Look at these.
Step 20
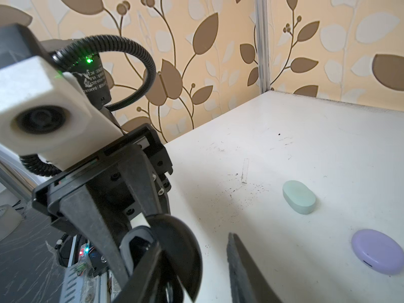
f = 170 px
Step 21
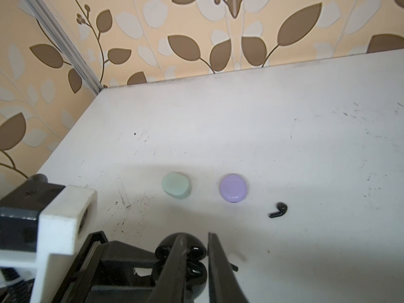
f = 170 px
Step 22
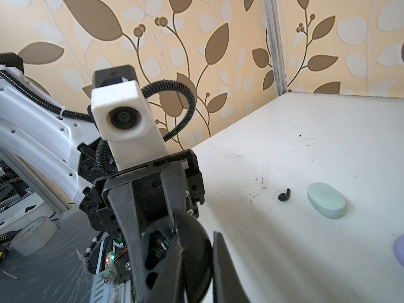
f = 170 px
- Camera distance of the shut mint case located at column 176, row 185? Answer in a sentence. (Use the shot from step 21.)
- The shut mint case located at column 176, row 185 lies at roughly 32.6 centimeters from the camera.
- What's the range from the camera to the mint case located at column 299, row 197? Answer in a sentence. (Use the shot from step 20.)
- From the lens, the mint case located at column 299, row 197 is about 30.7 centimeters away.
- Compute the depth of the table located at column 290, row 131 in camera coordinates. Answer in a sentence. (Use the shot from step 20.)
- The distance between the lens and the table located at column 290, row 131 is 50.4 centimeters.
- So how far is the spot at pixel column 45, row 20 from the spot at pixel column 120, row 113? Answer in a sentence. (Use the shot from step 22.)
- The straight-line distance between the spot at pixel column 45, row 20 and the spot at pixel column 120, row 113 is 59.1 centimeters.
